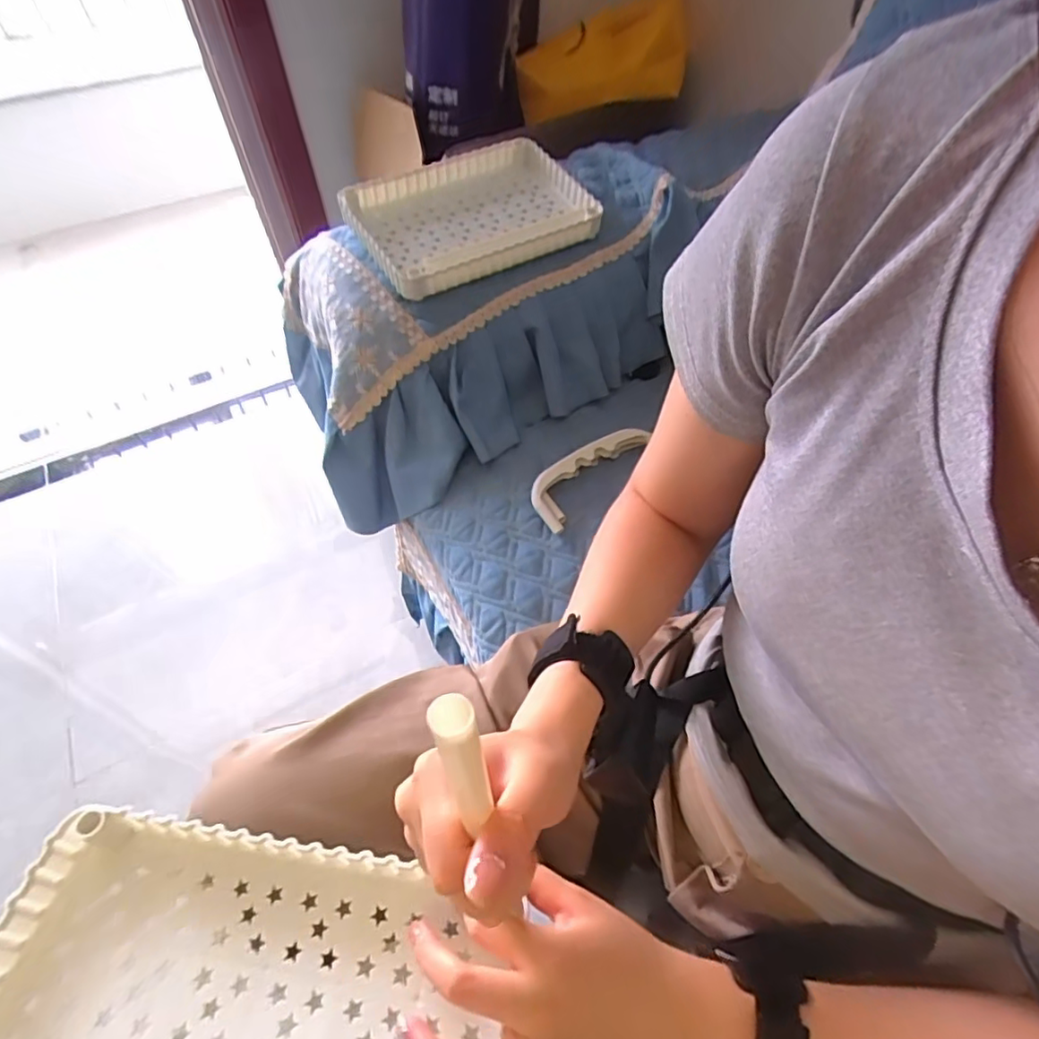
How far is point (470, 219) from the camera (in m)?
0.748
